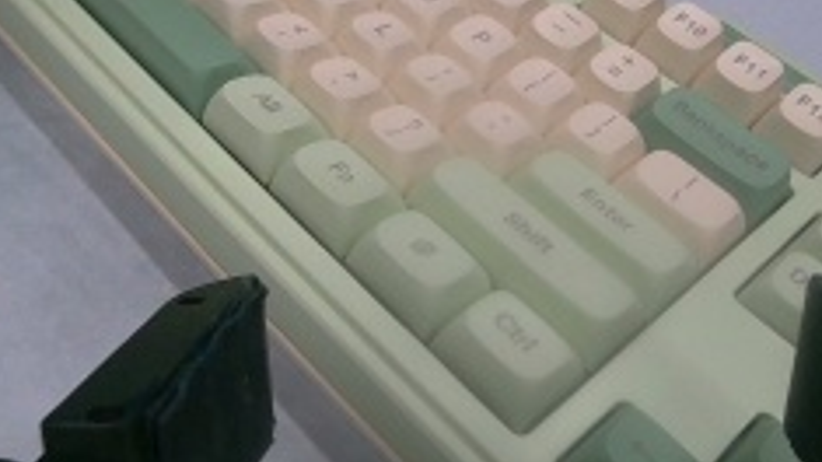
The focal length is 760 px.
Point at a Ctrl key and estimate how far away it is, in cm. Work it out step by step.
Pixel: (501, 344)
Opposite edges: (465, 312), (554, 401)
Size in pixels = sqrt((554 - 465)**2 + (401 - 312)**2) = 126 px
Actual size ~ 2.2 cm
Distance from the camera = focal length * actual size / size in pixels = 760 * 2.2 / 126 = 13.3 cm
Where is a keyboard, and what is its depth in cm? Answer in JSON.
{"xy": [536, 187], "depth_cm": 15.5}
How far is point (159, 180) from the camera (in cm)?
15.7
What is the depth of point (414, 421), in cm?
12.9
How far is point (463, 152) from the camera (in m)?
0.163
